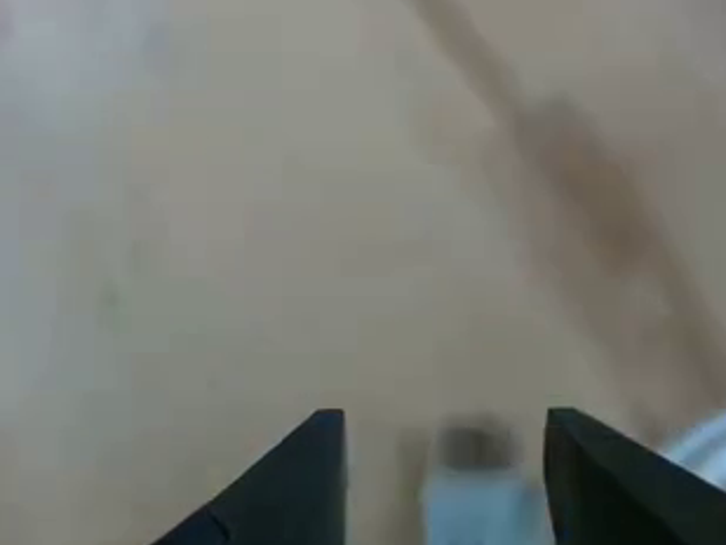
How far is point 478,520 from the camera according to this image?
0.403ft

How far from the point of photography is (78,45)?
0.14m

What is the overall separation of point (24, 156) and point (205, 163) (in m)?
0.03

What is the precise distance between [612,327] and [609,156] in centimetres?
2.9

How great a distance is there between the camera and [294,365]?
12.9 centimetres

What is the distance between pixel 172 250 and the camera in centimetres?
13.3

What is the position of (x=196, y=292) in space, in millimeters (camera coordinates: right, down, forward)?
(-28, 4, 132)

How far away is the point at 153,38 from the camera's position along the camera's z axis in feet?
0.45

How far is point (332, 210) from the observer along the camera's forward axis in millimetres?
132

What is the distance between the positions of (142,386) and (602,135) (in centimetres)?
8.9

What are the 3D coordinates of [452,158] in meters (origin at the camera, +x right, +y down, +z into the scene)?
(0.015, -0.019, 0.133)

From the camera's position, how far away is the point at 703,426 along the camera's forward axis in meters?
0.12

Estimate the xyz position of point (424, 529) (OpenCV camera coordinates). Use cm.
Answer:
(1.0, 4.3, 12.5)

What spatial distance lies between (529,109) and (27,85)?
8.8 centimetres

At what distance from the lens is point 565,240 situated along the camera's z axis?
5.10 inches

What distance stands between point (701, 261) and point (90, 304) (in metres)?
0.10

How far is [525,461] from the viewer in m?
0.12

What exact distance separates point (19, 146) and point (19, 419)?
47mm
